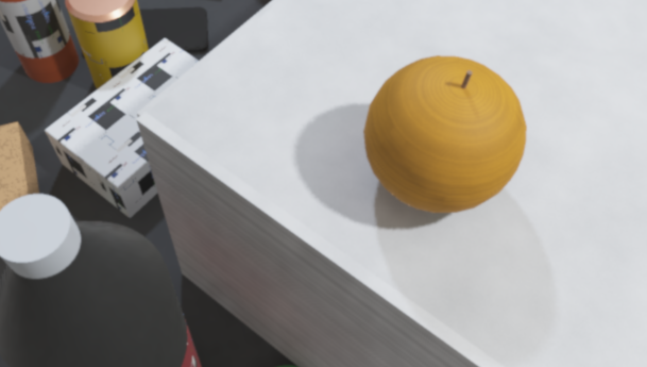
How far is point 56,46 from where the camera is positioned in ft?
2.041

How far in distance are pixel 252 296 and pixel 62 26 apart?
373mm

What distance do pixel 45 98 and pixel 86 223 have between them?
430mm

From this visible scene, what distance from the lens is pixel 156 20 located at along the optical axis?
0.707 m

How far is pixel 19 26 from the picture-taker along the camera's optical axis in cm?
58.2

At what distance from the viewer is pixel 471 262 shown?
1.058ft

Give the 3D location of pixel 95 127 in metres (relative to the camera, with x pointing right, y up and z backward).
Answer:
(-0.217, 0.054, -0.558)

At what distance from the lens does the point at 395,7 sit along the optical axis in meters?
0.421

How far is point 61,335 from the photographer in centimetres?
25.6

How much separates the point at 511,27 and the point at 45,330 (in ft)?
1.141

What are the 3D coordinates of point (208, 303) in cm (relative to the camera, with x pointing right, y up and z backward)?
(-10.5, -11.0, -53.9)

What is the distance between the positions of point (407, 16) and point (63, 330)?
0.297m

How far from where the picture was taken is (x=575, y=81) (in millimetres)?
398

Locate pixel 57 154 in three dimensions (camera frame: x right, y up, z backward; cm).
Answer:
(-26.6, 2.9, -58.6)

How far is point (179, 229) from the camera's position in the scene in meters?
0.456

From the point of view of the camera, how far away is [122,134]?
0.556 metres
